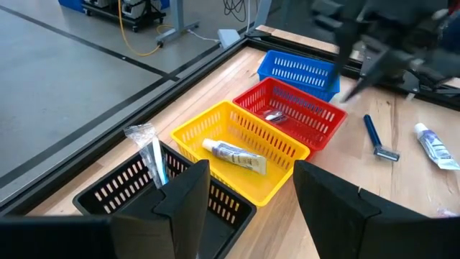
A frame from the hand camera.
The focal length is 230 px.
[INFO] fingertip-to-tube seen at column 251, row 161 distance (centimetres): 21.8
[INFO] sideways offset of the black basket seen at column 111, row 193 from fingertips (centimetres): left: 14.8
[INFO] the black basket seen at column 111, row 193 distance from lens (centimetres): 26.2
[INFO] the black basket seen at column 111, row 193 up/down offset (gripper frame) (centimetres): down: 10.0
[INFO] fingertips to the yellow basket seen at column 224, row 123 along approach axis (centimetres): 26.2
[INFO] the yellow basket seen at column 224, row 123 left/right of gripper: left
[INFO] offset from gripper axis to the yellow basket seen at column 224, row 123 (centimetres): left: 2.3, then down: 6.1
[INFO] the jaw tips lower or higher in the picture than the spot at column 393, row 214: higher
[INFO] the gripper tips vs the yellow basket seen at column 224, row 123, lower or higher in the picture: lower
